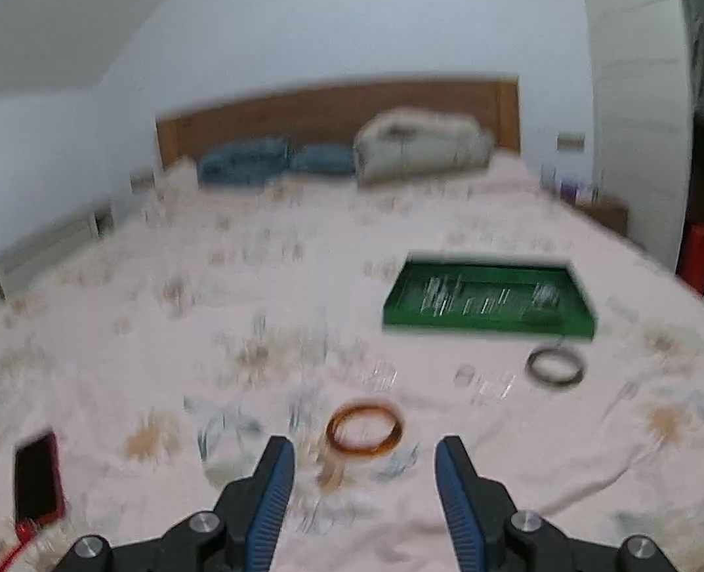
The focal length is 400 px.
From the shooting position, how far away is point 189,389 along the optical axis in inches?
18.34

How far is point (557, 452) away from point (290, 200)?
136.7 cm

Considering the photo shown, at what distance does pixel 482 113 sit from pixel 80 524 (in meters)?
2.090

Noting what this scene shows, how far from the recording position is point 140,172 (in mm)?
2073

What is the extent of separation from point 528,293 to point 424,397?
32.3cm

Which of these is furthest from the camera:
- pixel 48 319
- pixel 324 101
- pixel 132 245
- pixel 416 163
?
pixel 324 101

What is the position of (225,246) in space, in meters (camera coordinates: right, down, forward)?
(-0.338, -0.112, 1.043)

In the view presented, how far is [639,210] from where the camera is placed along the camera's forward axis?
5.023 ft

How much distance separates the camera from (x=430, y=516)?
0.917 ft

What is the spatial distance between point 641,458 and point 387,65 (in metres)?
1.966

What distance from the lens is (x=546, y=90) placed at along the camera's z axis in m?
1.769

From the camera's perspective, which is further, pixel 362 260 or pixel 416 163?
pixel 416 163

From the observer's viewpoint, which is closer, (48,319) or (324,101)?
(48,319)

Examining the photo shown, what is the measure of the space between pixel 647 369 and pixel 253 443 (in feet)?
1.564

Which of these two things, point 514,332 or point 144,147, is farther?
point 144,147

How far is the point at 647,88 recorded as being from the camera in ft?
4.210

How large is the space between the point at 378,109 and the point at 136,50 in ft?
4.692

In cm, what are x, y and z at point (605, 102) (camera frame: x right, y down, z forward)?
(131.0, -102.6, 167.3)

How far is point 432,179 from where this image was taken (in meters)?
1.499

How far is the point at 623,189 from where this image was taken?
5.420 feet

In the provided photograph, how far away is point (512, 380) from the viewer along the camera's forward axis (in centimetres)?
42.7

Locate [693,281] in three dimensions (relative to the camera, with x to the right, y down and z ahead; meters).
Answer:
(1.431, -0.080, 1.253)

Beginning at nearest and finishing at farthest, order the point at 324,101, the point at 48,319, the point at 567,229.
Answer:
the point at 48,319 < the point at 567,229 < the point at 324,101
